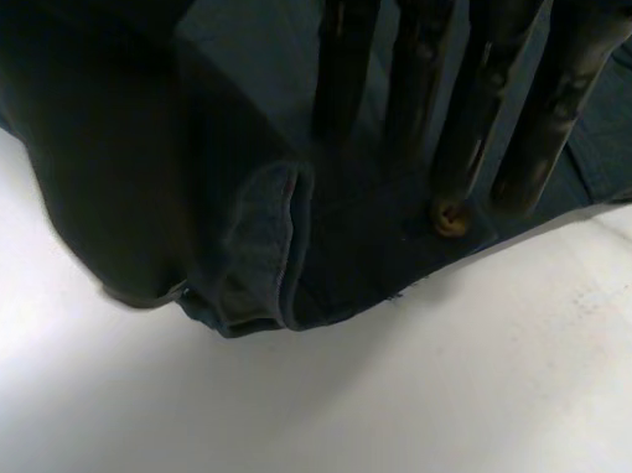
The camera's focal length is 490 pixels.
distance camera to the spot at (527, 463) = 16.8 centimetres
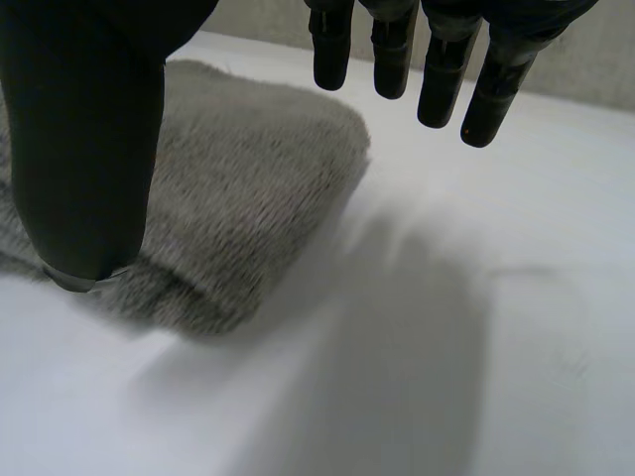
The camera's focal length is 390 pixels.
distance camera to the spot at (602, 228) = 24.9 centimetres
